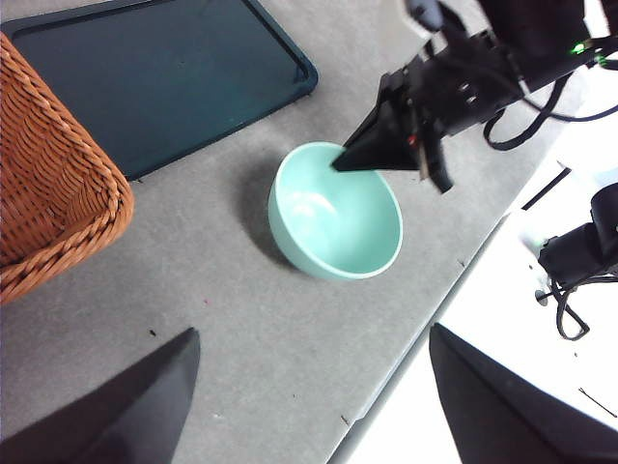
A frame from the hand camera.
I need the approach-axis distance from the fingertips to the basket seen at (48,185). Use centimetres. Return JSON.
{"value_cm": 18}
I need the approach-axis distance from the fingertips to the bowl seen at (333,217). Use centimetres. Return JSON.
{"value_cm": 29}
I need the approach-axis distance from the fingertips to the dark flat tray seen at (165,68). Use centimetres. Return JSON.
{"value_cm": 33}
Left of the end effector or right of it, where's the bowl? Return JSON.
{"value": "right"}
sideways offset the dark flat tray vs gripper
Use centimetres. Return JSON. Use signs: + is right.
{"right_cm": -14}
